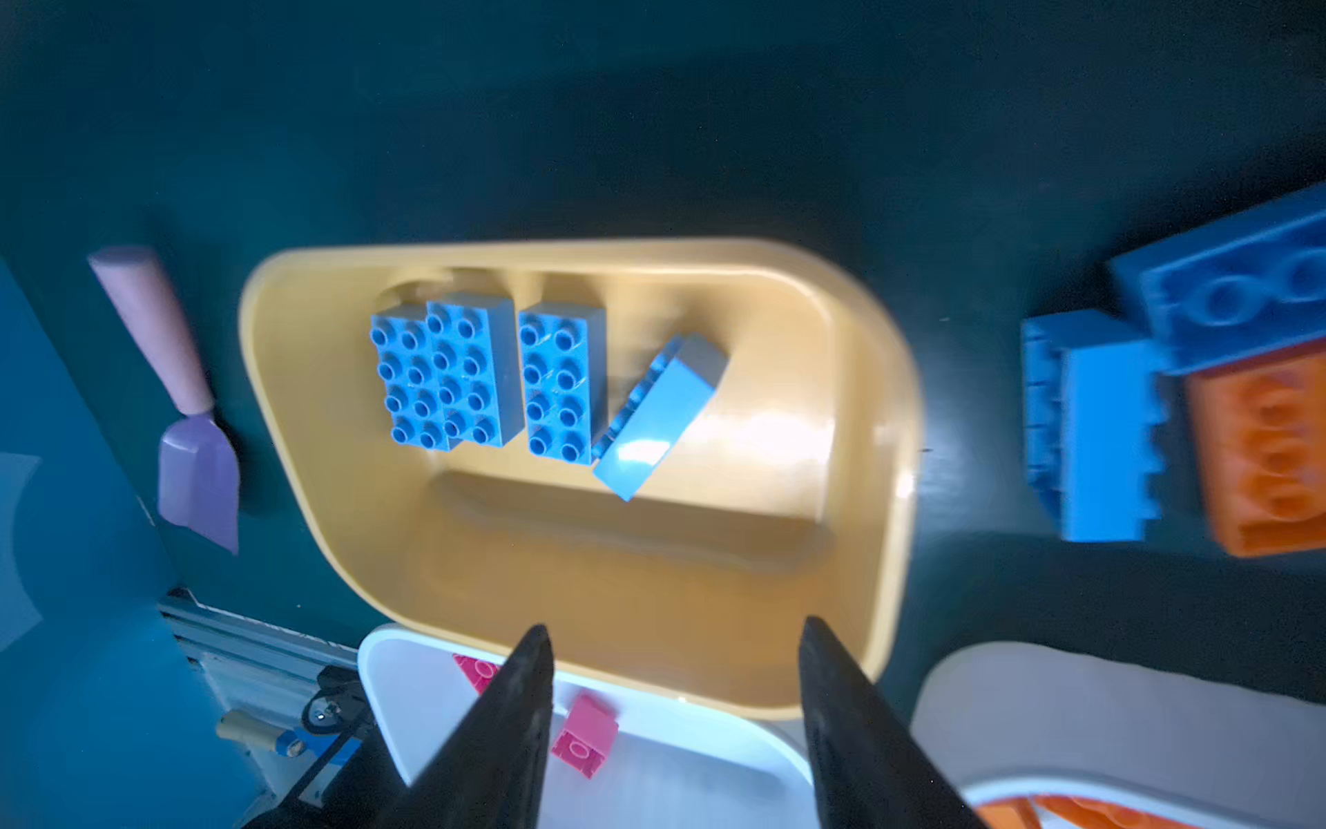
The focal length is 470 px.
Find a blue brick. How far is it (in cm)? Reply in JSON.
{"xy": [665, 404], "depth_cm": 17.9}
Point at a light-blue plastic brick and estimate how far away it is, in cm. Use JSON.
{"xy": [1213, 271], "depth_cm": 12.8}
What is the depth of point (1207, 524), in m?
0.168
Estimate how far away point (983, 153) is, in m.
0.148
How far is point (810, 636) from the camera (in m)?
0.088
